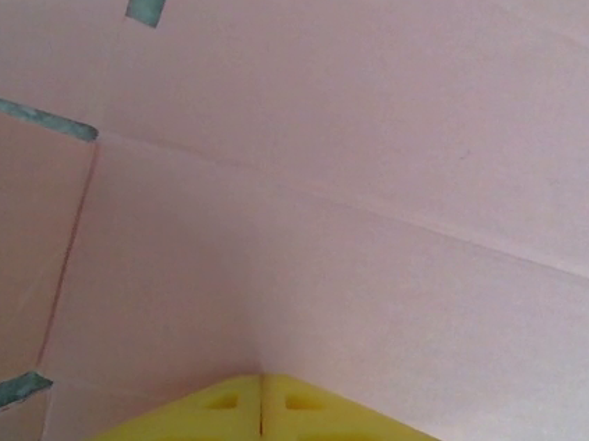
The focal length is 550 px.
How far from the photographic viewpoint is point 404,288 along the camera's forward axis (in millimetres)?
103

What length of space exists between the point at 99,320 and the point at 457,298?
0.065 metres

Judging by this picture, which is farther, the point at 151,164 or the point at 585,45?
the point at 585,45

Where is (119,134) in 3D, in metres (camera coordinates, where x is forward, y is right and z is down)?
(0.083, -0.027, -0.013)

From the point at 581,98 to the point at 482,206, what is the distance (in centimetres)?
3.0

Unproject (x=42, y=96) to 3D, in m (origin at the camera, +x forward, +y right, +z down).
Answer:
(0.079, -0.038, -0.019)

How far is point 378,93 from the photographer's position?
96 millimetres

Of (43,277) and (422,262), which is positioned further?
(422,262)

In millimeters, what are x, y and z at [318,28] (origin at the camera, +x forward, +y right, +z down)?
(91, 4, -32)

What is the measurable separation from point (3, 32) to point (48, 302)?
0.135 feet

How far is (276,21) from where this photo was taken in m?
0.089

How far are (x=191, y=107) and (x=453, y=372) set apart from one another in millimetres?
70

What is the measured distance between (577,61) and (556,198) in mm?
27

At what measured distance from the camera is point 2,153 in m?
0.075

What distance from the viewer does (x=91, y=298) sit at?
85 millimetres

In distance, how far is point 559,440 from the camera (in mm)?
119

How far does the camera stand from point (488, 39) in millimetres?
102

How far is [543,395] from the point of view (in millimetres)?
116

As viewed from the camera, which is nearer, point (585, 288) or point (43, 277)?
point (43, 277)

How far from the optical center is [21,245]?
0.078m

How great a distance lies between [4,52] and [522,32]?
90mm
